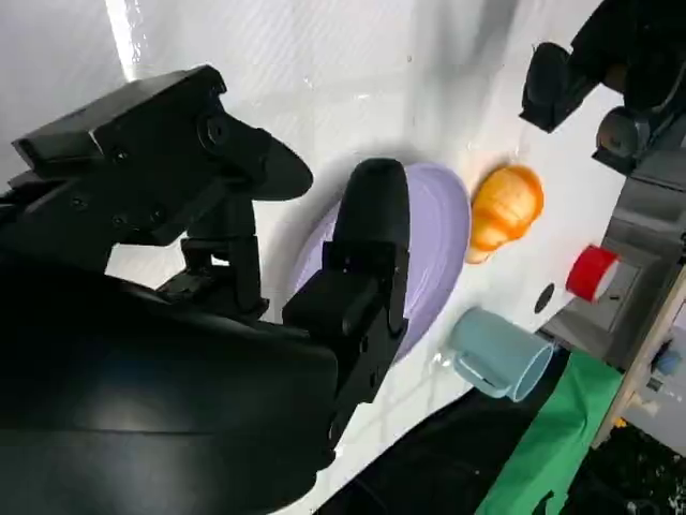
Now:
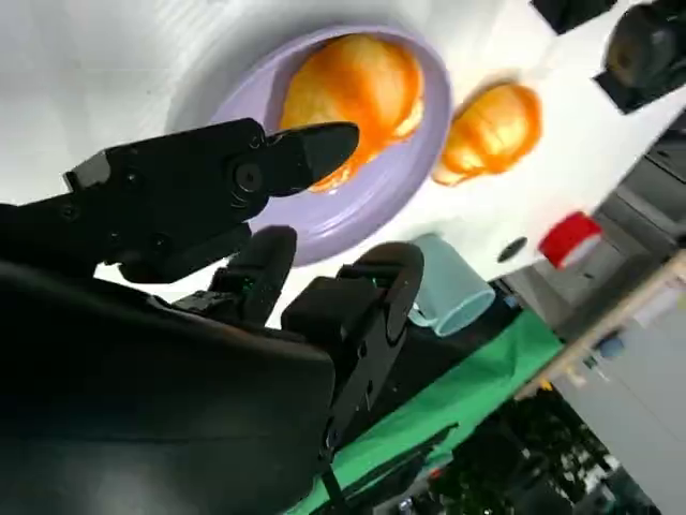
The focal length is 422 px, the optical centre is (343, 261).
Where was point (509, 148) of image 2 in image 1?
[524, 218]
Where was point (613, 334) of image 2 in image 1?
[664, 347]
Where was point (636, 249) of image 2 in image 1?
[648, 258]
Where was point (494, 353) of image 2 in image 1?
[561, 404]
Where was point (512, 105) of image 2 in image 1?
[515, 184]
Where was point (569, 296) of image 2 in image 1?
[605, 323]
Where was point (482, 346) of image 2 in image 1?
[547, 399]
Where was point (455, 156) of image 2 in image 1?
[482, 238]
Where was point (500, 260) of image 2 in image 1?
[536, 310]
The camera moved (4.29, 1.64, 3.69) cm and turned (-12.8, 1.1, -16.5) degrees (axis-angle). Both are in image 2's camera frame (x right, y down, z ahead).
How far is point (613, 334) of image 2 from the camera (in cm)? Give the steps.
In image 1: (664, 347)
Lens distortion: small
Without the rotation = (664, 347) rotated by (12.8, -1.1, 16.5) degrees = (616, 334)
Disparity in x = 616 - 613 = 3 px, too small to triangulate
Depth by eye ~ 227.0 cm
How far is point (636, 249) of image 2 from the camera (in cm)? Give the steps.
In image 1: (648, 258)
Lens distortion: small
Without the rotation = (648, 258) rotated by (12.8, -1.1, 16.5) degrees = (639, 250)
Disparity in x = 639 - 636 = 3 px, too small to triangulate
Depth by eye ~ 209.8 cm
